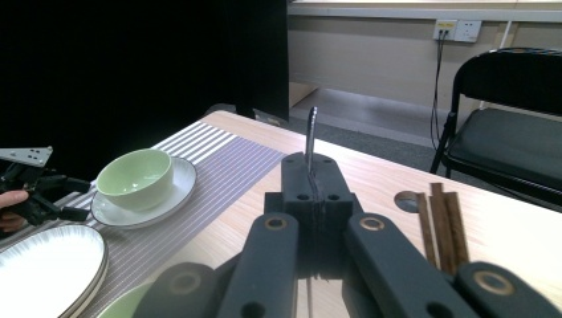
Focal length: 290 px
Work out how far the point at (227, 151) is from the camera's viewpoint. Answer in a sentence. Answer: The z-distance from the camera to the point at (227, 151) is 24.8 inches.
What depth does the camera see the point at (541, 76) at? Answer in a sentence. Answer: From the lens, the point at (541, 76) is about 26.0 inches away.
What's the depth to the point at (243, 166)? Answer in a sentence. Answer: The estimated depth of the point at (243, 166) from the camera is 22.8 inches.
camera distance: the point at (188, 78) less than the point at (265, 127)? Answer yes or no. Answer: No.
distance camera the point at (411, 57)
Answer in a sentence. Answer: The point at (411, 57) is at a depth of 56.8 inches.
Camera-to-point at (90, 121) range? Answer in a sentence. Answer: The point at (90, 121) sits 54.0 inches from the camera.
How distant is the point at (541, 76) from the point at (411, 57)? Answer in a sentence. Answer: In the real scene, the point at (411, 57) and the point at (541, 76) are separated by 33.3 inches, point to point.
